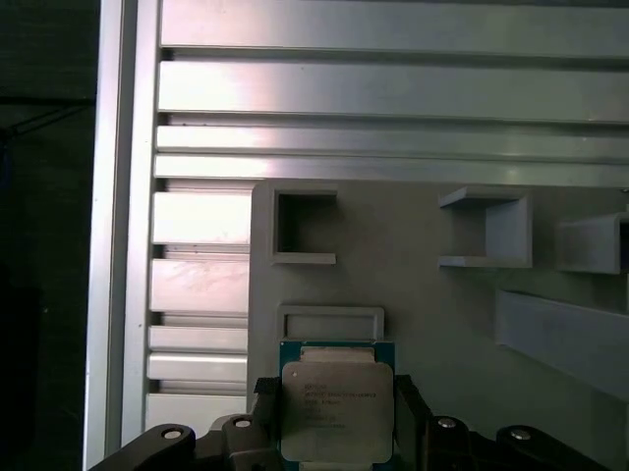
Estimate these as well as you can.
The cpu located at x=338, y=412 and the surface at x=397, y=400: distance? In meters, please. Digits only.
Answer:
0.022
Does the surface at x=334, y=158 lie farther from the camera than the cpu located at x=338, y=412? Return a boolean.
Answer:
true
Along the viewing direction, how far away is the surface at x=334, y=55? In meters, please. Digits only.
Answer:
0.235
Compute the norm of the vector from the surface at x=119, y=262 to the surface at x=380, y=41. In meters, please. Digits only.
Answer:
0.206
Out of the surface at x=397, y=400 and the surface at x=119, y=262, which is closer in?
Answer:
surface at x=397, y=400
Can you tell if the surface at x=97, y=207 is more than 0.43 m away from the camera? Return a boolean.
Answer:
false
